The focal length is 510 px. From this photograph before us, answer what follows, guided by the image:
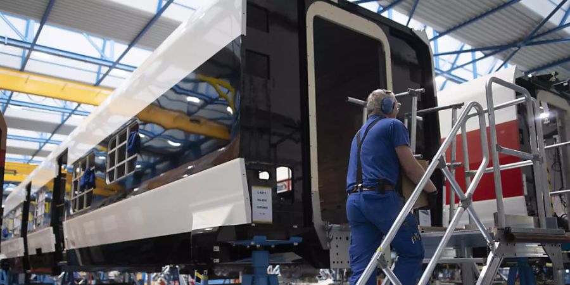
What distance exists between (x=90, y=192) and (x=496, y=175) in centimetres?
584

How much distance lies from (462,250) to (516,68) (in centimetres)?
331

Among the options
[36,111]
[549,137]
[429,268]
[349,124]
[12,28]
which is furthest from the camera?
[36,111]

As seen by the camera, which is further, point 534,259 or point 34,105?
point 34,105

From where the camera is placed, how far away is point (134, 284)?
9758mm

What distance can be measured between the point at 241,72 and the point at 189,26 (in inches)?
53.2

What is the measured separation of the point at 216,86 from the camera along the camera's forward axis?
4281 mm

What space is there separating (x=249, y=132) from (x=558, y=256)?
2.70 meters

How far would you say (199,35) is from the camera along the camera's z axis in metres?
4.75

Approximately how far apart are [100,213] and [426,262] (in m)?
4.47

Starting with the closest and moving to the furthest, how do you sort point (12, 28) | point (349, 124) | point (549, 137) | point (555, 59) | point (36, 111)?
point (349, 124) → point (549, 137) → point (12, 28) → point (555, 59) → point (36, 111)

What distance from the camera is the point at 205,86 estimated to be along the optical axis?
4484 millimetres

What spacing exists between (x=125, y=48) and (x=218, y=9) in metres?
12.1

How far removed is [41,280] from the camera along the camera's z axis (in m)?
17.9

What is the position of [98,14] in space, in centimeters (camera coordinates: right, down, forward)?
(-465, -320, 1276)

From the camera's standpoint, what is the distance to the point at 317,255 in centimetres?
413

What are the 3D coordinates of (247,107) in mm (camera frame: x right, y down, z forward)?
(-291, -272, 3953)

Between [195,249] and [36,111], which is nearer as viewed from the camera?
[195,249]

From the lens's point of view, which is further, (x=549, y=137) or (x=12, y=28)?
(x=12, y=28)

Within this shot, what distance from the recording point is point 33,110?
2119 cm

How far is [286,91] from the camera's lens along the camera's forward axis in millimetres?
4230

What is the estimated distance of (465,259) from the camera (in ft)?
13.5

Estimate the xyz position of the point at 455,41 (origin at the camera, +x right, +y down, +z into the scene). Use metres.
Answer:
(5.69, -3.37, 17.06)
